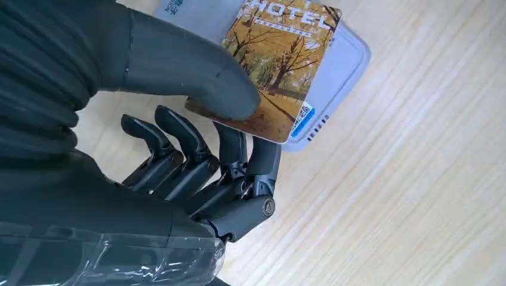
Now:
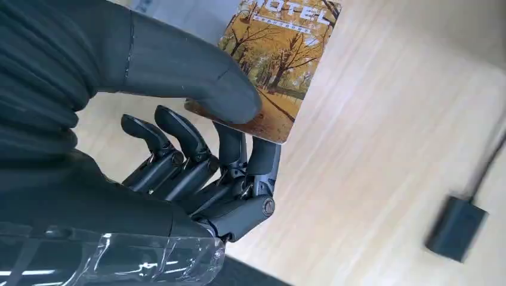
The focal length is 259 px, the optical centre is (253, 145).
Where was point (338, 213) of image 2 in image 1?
[384, 262]
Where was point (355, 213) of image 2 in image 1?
[407, 265]
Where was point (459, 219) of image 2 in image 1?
out of view
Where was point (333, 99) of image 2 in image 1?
[394, 126]
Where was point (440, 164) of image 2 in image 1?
out of view
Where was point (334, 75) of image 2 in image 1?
[398, 98]
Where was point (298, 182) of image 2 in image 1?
[338, 221]
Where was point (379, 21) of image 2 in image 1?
[467, 31]
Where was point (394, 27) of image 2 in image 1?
[488, 39]
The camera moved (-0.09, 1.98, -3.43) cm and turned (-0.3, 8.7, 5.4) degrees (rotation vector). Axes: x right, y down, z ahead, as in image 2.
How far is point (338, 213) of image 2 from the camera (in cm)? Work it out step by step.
Match in image 1: (384, 262)
Lens distortion: small
With the camera's turn undone = (384, 262) rotated by (0.3, -8.7, -5.4) degrees = (347, 243)
Parallax in y = 243 - 213 = 30 px
Pixels from centre = 243 - 145 = 98 px
Depth = (focal length * move down - pixels from centre * move ahead) / parallax = (259 * 1.98 - 98 * (-3.43)) / 30 = (512.82 - (-336.14)) / 30 = 848.96 / 30 = 28.3 cm
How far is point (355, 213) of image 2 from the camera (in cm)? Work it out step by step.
Match in image 1: (407, 265)
Lens distortion: small
With the camera's turn undone = (407, 265) rotated by (0.3, -8.7, -5.4) degrees = (367, 242)
Parallax in y = 242 - 213 = 29 px
Pixels from centre = 242 - 145 = 97 px
Depth = (focal length * move down - pixels from centre * move ahead) / parallax = (259 * 1.98 - 97 * (-3.43)) / 29 = (512.82 - (-332.71)) / 29 = 845.53 / 29 = 29.2 cm
